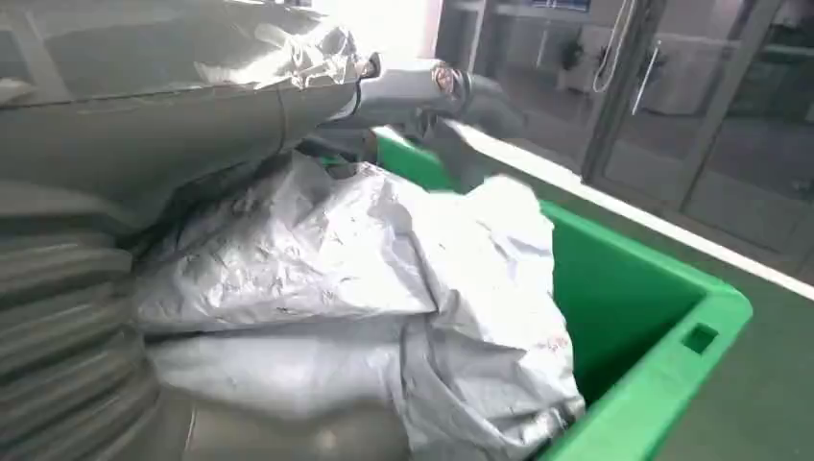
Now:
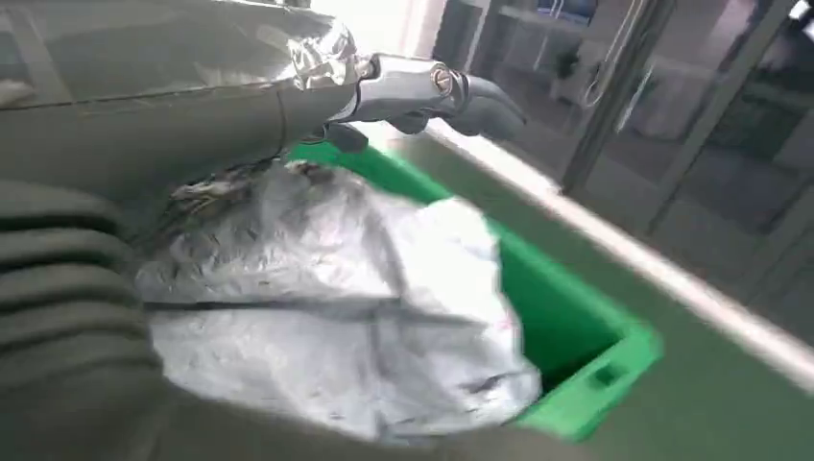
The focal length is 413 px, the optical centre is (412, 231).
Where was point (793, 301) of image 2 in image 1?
out of view
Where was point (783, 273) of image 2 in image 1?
out of view
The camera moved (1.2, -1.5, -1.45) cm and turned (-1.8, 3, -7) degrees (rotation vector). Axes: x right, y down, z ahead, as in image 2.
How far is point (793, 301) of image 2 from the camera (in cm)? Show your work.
In image 1: out of view, so can't triangulate
Depth by eye ~ 204.6 cm
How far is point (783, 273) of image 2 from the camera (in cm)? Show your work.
In image 1: out of view, so can't triangulate
Depth by eye ~ 207.4 cm
